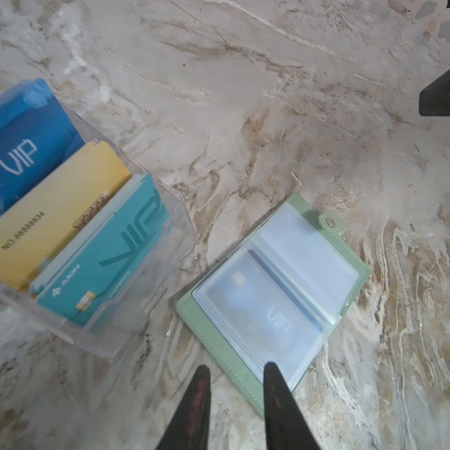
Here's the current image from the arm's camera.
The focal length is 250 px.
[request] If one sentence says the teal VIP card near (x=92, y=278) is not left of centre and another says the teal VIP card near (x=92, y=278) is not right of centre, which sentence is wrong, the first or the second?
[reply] The first.
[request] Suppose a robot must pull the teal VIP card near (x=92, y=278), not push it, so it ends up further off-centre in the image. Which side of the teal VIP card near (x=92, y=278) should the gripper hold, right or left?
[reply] Left.
